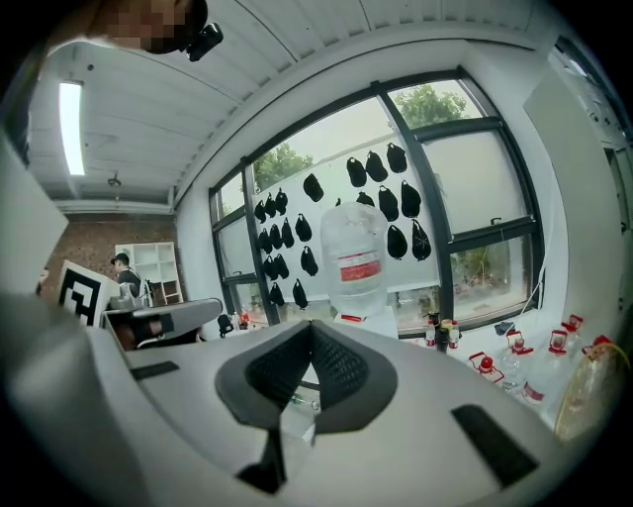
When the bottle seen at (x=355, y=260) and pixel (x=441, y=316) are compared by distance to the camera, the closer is the bottle seen at (x=355, y=260).
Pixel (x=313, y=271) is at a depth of 137 centimetres.
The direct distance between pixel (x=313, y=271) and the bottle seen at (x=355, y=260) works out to 84 centimetres.
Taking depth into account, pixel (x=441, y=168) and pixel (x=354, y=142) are 73 centimetres apart.
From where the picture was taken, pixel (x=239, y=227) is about 177 centimetres away.
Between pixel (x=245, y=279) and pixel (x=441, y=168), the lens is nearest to pixel (x=441, y=168).
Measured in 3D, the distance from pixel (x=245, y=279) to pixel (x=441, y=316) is 200 centimetres.
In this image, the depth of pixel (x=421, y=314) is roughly 100 centimetres.
